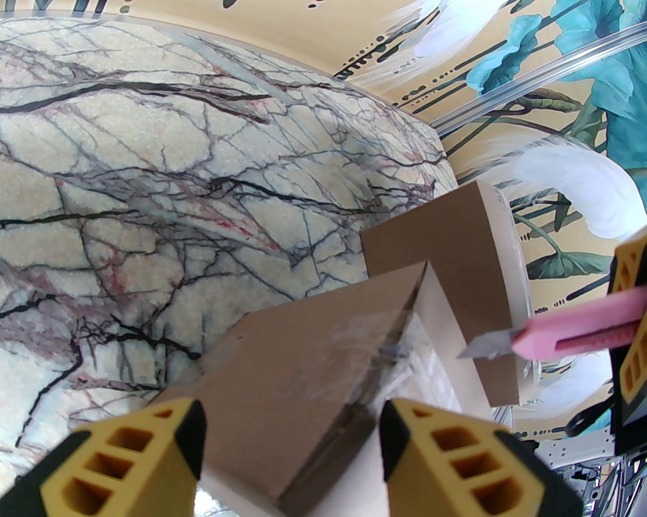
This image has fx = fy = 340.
The separation between the fingertips and the pink utility knife measures 3.8 in.
The gap from the gripper tips to the box @ (463, 230) is around 10.9 in.
